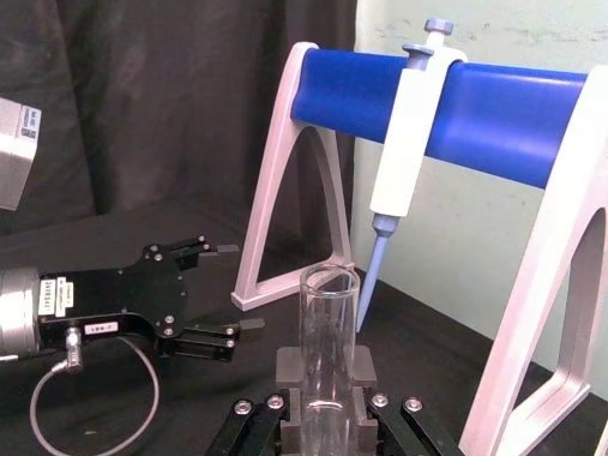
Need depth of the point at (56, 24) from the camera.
0.598 m

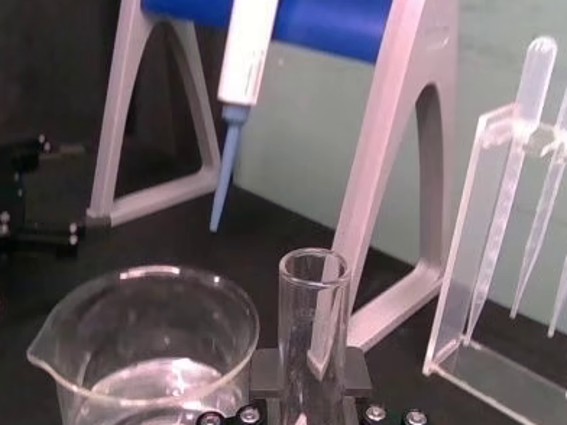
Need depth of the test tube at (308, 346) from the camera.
0.143 m

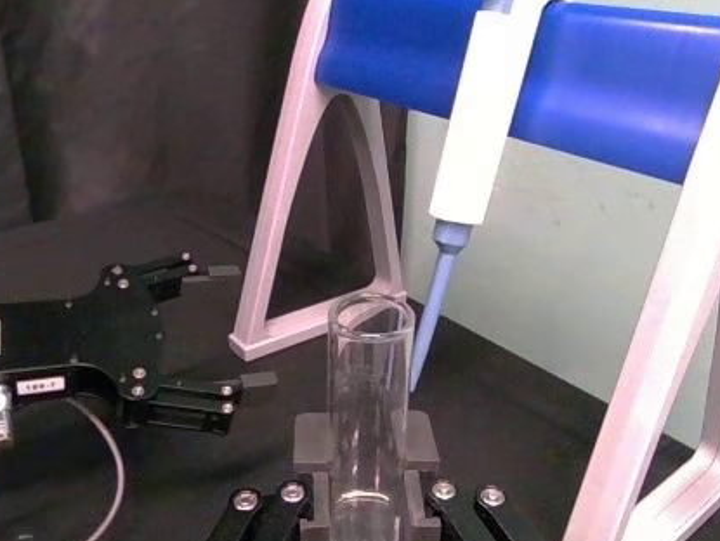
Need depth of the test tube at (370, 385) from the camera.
0.143 m

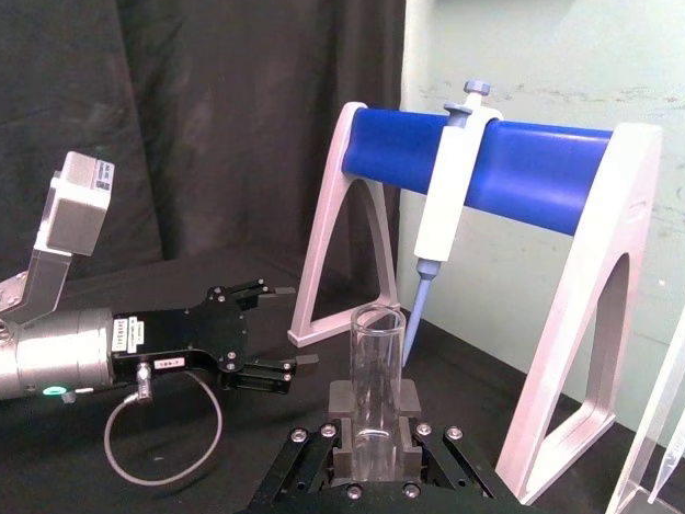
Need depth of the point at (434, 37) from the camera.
0.789 m

